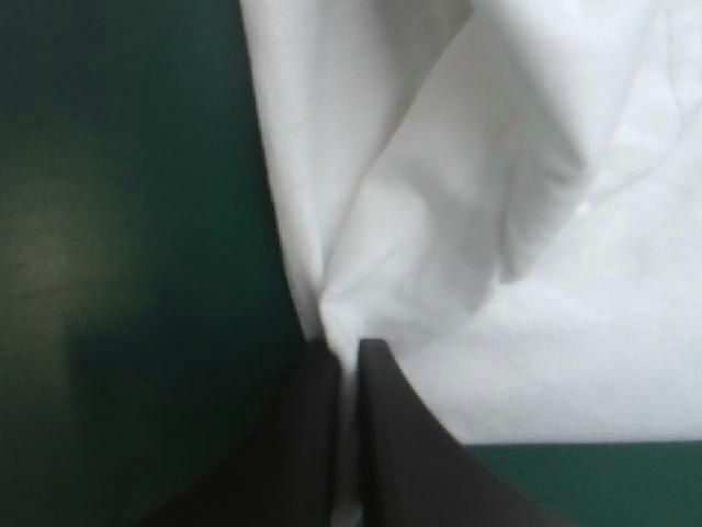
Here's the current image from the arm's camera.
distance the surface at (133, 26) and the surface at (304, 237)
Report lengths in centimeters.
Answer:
5.1 centimetres
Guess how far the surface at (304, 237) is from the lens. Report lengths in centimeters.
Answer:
11.2 centimetres
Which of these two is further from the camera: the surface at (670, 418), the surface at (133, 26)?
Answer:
the surface at (670, 418)
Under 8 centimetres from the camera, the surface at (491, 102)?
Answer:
no
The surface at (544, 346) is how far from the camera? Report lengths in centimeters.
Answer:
12.2 centimetres
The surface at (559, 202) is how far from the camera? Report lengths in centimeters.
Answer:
11.4 centimetres
